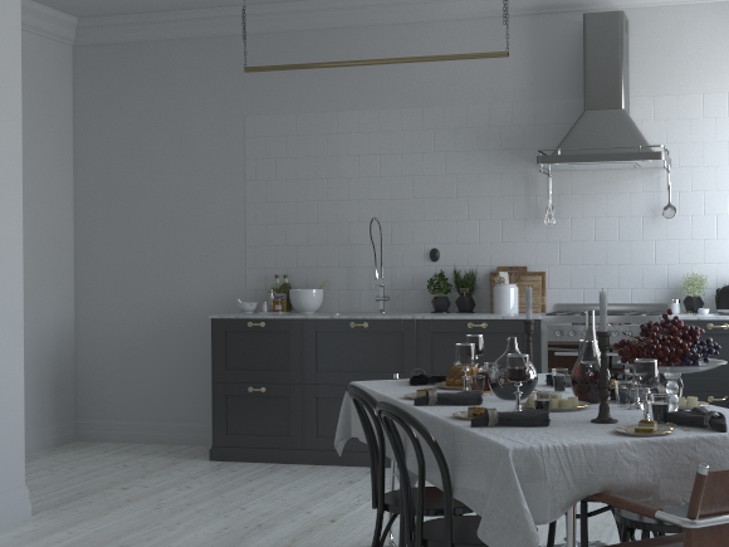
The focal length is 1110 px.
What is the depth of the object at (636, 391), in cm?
427.3
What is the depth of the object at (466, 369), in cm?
440.5
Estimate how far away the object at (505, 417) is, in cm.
360.3
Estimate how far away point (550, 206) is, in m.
7.765
